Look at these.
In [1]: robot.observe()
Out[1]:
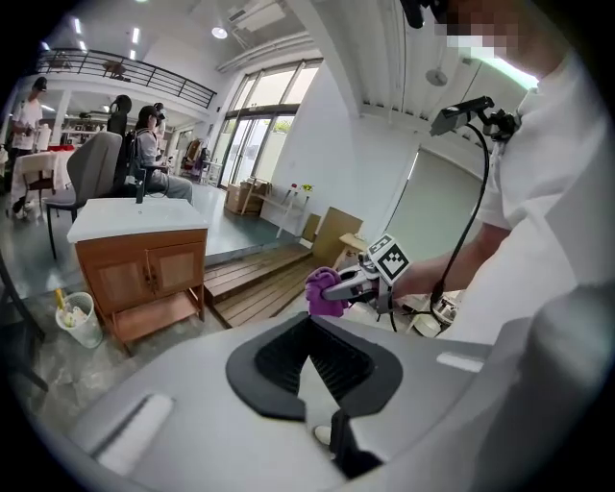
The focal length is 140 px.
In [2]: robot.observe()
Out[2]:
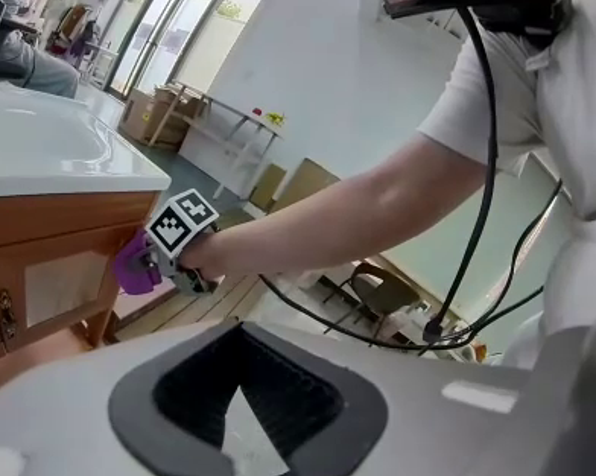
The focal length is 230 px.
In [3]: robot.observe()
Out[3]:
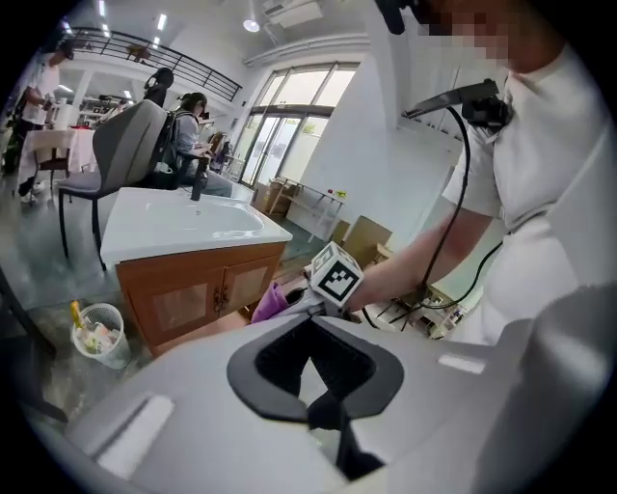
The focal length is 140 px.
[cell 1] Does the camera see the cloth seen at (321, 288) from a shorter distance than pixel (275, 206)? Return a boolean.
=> true
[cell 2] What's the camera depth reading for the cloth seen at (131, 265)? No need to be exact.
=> 0.3 metres
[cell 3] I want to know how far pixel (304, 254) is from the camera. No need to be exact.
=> 2.0 metres
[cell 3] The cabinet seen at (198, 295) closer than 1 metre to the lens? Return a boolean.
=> true
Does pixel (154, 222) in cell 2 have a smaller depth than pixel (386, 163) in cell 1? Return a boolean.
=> true
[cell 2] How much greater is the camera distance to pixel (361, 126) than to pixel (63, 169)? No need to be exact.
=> 2.1 metres
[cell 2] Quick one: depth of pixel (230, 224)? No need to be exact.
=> 2.0 metres
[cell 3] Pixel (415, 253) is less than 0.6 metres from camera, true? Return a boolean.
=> true
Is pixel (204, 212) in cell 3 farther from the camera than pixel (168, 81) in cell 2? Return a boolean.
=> false
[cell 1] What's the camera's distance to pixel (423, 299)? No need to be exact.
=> 2.0 metres
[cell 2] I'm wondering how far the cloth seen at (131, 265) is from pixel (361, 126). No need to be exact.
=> 2.5 metres
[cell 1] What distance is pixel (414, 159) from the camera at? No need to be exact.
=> 1.9 metres
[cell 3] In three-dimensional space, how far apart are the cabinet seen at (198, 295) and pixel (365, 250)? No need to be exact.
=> 2.6 metres
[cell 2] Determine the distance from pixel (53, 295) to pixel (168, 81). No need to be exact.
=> 3.9 metres
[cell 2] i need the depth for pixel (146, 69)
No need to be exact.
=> 2.7 metres
